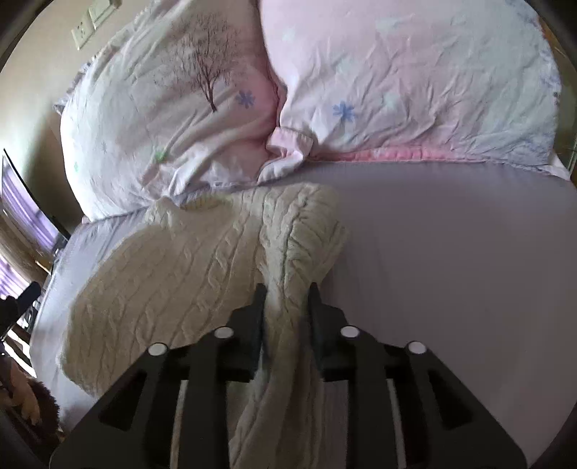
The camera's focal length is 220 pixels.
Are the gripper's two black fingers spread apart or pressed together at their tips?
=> The tips of the two fingers are close together, pinching the fabric between them.
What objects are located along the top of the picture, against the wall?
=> Pillows with printed designs
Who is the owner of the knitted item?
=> The photo cannot show that.
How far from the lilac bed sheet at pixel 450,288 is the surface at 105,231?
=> About 53.4 cm
